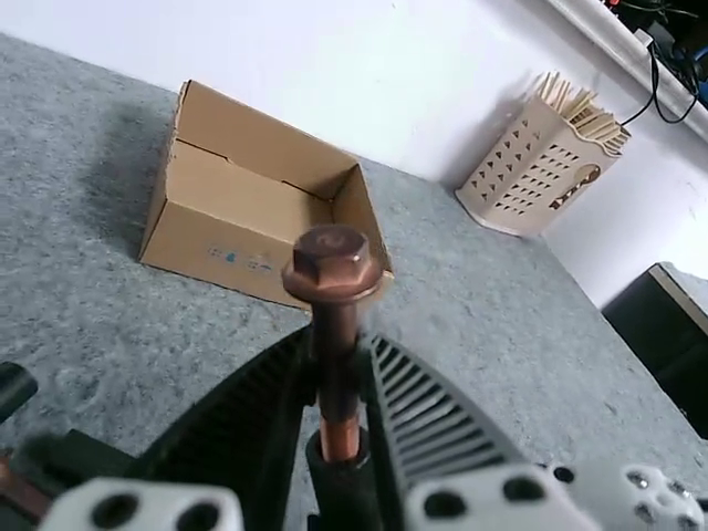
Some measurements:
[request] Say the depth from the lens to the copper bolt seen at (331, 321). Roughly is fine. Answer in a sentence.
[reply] Seen from the camera, the copper bolt seen at (331, 321) lies at a depth of 11 centimetres.
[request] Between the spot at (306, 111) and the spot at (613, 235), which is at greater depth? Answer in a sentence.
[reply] Looking at the spot at (306, 111) and the spot at (613, 235), the one further back is the spot at (613, 235).
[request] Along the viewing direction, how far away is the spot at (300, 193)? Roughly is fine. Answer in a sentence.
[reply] From the viewpoint of this photo, the spot at (300, 193) is 42 centimetres away.
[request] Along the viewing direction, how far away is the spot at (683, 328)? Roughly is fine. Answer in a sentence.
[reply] In camera coordinates, the spot at (683, 328) has a depth of 101 centimetres.
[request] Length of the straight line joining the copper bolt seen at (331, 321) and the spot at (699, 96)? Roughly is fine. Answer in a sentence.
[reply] The 3D distance between the copper bolt seen at (331, 321) and the spot at (699, 96) comes to 79 centimetres.
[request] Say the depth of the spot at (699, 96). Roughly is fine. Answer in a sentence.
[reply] The scene depth at the spot at (699, 96) is 69 centimetres.
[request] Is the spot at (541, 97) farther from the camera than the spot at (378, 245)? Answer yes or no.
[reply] Yes
